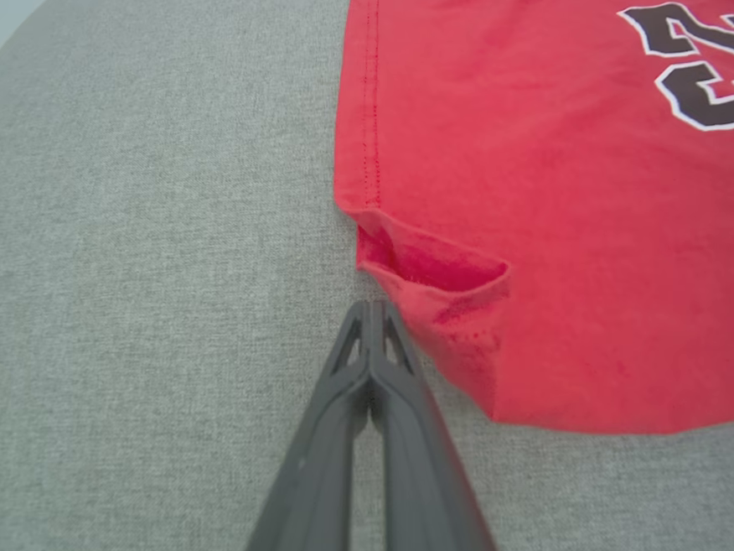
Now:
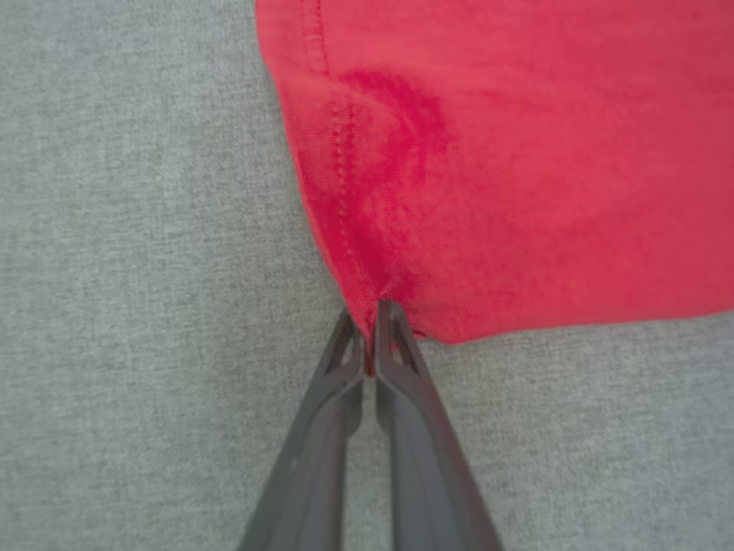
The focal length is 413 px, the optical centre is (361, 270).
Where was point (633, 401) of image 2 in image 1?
[613, 500]
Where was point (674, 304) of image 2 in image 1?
[645, 420]
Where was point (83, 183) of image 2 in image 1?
[194, 293]
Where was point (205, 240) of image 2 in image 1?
[280, 343]
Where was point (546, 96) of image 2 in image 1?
[541, 251]
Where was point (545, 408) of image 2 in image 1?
[539, 501]
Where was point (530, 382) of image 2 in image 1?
[527, 477]
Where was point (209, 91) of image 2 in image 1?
[292, 232]
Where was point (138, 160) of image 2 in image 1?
[236, 280]
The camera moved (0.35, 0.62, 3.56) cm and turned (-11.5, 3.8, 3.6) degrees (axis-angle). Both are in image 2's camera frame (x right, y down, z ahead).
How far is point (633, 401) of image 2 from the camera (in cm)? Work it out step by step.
In image 1: (613, 500)
Lens distortion: too large to triangulate
Depth by eye ~ 9.7 cm
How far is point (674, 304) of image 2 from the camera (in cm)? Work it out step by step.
In image 1: (645, 420)
Lens distortion: small
With the camera's turn undone = (645, 420) rotated by (11.5, -3.8, -3.6) degrees = (600, 312)
Shift in x = 600 - 674 = -74 px
Pixels from centre = 600 - 361 = 239 px
Depth = (focal length * move right - pixels from centre * move ahead) / shift = (413 * 0.35 - 239 * 3.56) / (-74) = (144.55 - 850.84) / (-74) = -706.29 / (-74) = 9.5 cm
